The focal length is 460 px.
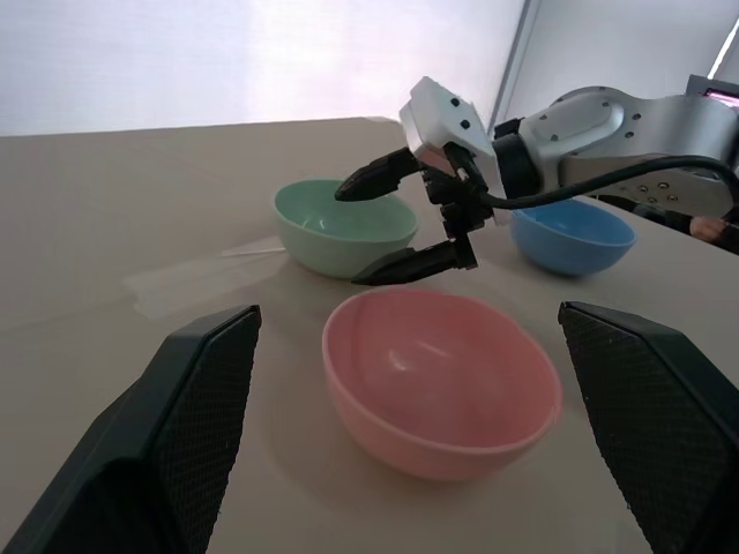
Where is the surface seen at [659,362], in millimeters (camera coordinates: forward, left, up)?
(69, -44, -13)

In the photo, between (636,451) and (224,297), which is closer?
(636,451)

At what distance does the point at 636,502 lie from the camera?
75 millimetres

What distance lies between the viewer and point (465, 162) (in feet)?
0.85

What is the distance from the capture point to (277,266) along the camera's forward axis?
1.324 feet

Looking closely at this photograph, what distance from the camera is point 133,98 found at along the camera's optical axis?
79.3 cm

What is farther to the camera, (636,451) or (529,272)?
(529,272)

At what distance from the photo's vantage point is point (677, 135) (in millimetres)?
271

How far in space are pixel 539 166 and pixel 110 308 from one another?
1.036 ft

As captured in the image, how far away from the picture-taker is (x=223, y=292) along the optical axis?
360 mm

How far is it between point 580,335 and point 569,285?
1.308ft

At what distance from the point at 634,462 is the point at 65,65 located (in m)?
0.90

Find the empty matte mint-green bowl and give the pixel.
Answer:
(329,225)

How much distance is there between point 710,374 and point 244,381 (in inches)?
3.12

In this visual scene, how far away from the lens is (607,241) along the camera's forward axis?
1.652ft

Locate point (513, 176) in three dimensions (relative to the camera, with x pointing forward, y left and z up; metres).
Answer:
(0.314, -0.099, 0.071)

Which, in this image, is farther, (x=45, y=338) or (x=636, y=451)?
(x=45, y=338)

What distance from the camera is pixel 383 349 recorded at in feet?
1.02
